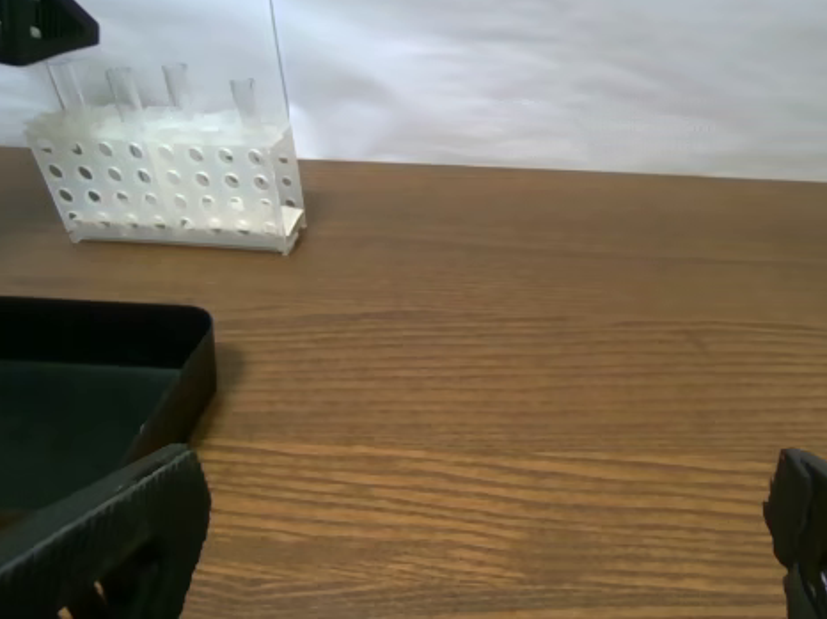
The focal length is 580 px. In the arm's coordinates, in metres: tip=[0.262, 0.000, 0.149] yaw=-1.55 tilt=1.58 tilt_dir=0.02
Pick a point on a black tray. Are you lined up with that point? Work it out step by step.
Black tray: at (68, 382)
Going straight down, the gripper lands: below the image
Gap right in the image ~ -0.245 m
Gap up in the image ~ 0.164 m
Image right, in the arm's axes = (cos(yaw), sin(yaw)) = (cos(-1.55), sin(-1.55)) = (0.021, -1.000)
Image up, in the arm's axes = (-sin(yaw), cos(yaw)) = (1.000, 0.021)
Move = gap right * image right + gap up * image up = -0.245 * (0.021, -1.000) + 0.164 * (1.000, 0.021) = (0.159, 0.248) m
Goal = tip + move = (0.262, 0.000) + (0.159, 0.248) = (0.421, 0.248) m
Distance to move = sqrt(0.159**2 + 0.248**2) = 0.295 m
Lined up (within 0.02 m)? 0.295 >= 0.02, so no
